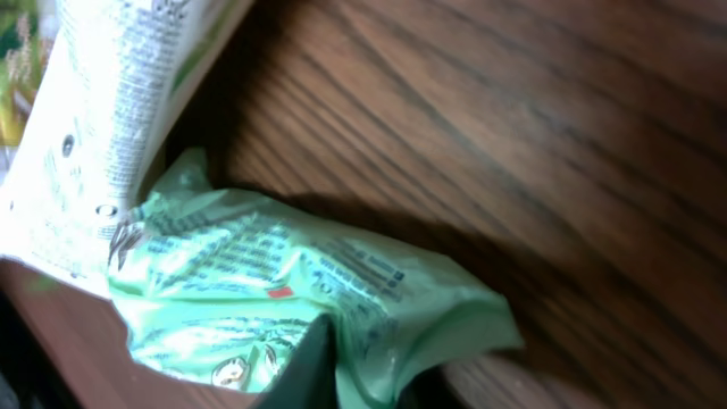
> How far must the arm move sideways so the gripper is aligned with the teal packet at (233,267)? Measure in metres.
0.033 m left.
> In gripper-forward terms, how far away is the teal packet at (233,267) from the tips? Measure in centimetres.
Approx. 0.8 cm.
